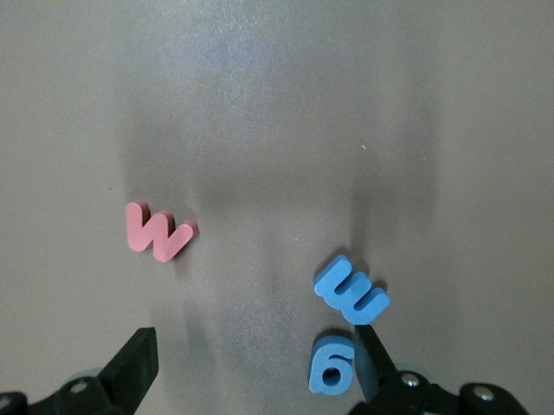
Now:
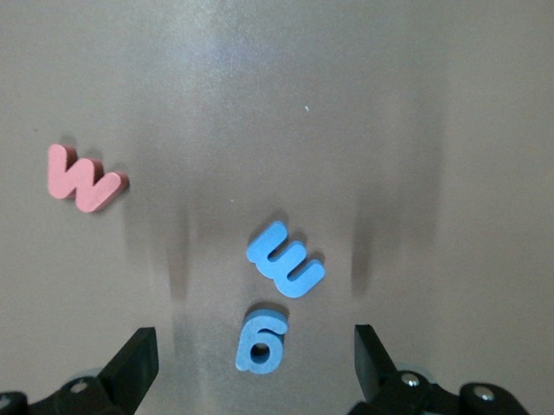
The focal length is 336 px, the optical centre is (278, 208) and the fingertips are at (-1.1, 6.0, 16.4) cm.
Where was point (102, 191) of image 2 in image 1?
[177, 242]
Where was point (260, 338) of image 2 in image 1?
[331, 363]
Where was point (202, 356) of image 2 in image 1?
[275, 381]
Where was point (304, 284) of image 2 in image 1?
[370, 312]
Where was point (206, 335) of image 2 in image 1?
[279, 362]
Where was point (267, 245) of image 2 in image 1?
[333, 280]
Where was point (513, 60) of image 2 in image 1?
out of view
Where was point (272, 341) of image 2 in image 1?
[342, 366]
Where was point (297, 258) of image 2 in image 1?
[362, 290]
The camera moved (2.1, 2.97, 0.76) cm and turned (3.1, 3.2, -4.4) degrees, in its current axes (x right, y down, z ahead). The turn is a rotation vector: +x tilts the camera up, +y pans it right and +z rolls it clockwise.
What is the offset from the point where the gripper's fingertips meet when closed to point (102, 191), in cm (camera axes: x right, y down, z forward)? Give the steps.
In image 1: (177, 242)
Lens distortion: small
Without the rotation = (177, 242) rotated by (-3.1, -3.2, 4.4) degrees = (152, 252)
Parallax in y = 252 − 191 = 61 px
Pixels from centre = 252 − 208 = 44 px
Depth = (focal length × move down − pixels from centre × move ahead) ÷ parallax = (336 × 2.97 − 44 × 0.76) ÷ 61 = (997.92 − 33.44) ÷ 61 = 964.48 ÷ 61 = 15.8 cm
Right of the camera = (x − centre x) × depth ÷ focal length = (102 − 278) × 15.8 ÷ 336 = -8.3 cm
Down from the camera = (y − centre y) × depth ÷ focal length = (191 − 208) × 15.8 ÷ 336 = -0.8 cm
From the fingertips = (right, down, depth) − fingertips = (-8.3, -0.8, 15.8) − (-1.1, 6.0, 16.4) = (-7.2, -6.8, -0.6) cm
Is that point where the fingertips would close? no
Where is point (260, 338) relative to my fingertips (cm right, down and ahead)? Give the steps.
In image 1: (331, 363)
Lens distortion: small
Without the rotation = (331, 363) rotated by (-3.1, -3.2, 4.4) degrees = (300, 388)
Parallax in y = 388 − 338 = 50 px
Pixels from centre = 388 − 208 = 180 px
Depth = (focal length × move down − pixels from centre × move ahead) ÷ parallax = (336 × 2.97 − 180 × 0.76) ÷ 50 = (997.92 − 136.8) ÷ 50 = 861.12 ÷ 50 = 17.2 cm
Right of the camera = (x − centre x) × depth ÷ focal length = (260 − 278) × 17.2 ÷ 336 = -0.9 cm
Down from the camera = (y − centre y) × depth ÷ focal length = (338 − 208) × 17.2 ÷ 336 = 6.7 cm
From the fingertips = (right, down, depth) − fingertips = (-0.9, 6.7, 17.2) − (-1.1, 6.0, 16.4) = (0.2, 0.7, 0.8) cm
Is that point where the fingertips would close? maybe
